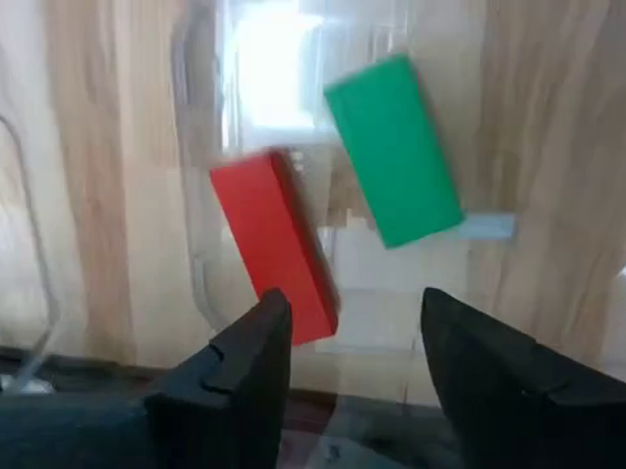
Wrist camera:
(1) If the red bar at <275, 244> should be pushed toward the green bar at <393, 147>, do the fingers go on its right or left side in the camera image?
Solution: left
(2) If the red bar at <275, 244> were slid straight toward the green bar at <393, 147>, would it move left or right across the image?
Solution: right
